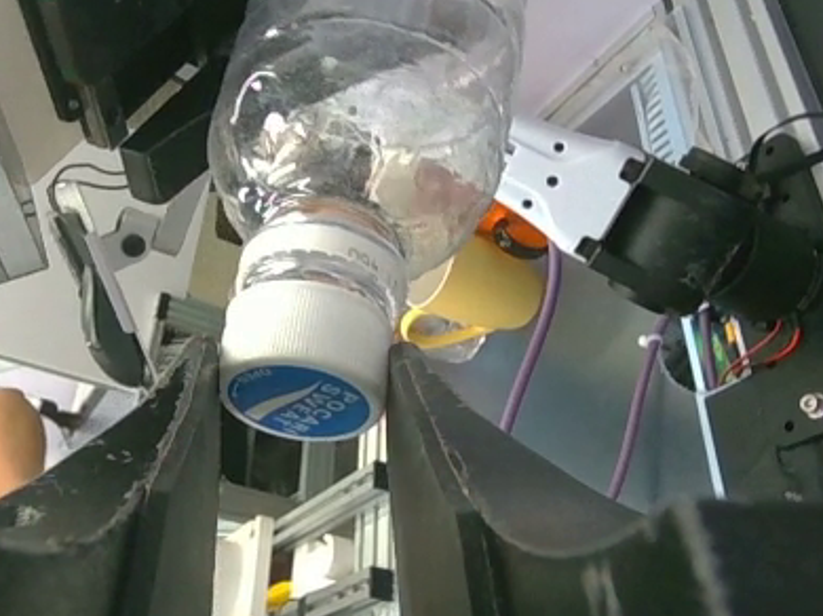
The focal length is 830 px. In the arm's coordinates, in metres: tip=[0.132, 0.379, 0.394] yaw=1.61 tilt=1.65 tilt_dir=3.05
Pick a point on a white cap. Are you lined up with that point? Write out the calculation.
White cap: pixel (302, 344)
Where the gripper would land if lowered straight down: (308, 346)
Offset right in the image ≈ 0.012 m
Offset up in the image ≈ -0.011 m
Image right, in the arm's axes = (cos(yaw), sin(yaw)) = (cos(1.61), sin(1.61)) = (-0.039, 0.999)
Image up, in the arm's axes = (-sin(yaw), cos(yaw)) = (-0.999, -0.039)
Move = offset right * image right + offset up * image up = 0.012 * (-0.039, 0.999) + (-0.011) * (-0.999, -0.039) = (0.011, 0.012) m
New position = tip + move = (0.132, 0.379) + (0.011, 0.012) = (0.143, 0.391) m
Distance to move = sqrt(0.011^2 + 0.012^2) = 0.016 m
Lined up (within 0.02 m)? 0.016 < 0.02, so yes
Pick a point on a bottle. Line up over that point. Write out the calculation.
Bottle: pixel (364, 114)
Where the gripper would land if lowered straight down: (308, 346)
Offset right in the image ≈ 0.024 m
Offset up in the image ≈ 0.043 m
Image right, in the arm's axes = (cos(yaw), sin(yaw)) = (cos(1.61), sin(1.61)) = (-0.039, 0.999)
Image up, in the arm's axes = (-sin(yaw), cos(yaw)) = (-0.999, -0.039)
Move = offset right * image right + offset up * image up = 0.024 * (-0.039, 0.999) + 0.043 * (-0.999, -0.039) = (-0.044, 0.022) m
New position = tip + move = (0.132, 0.379) + (-0.044, 0.022) = (0.088, 0.401) m
Distance to move = sqrt((-0.044)^2 + 0.022^2) = 0.049 m
Lined up to begin with (within 0.02 m)? 0.049 >= 0.02, so no
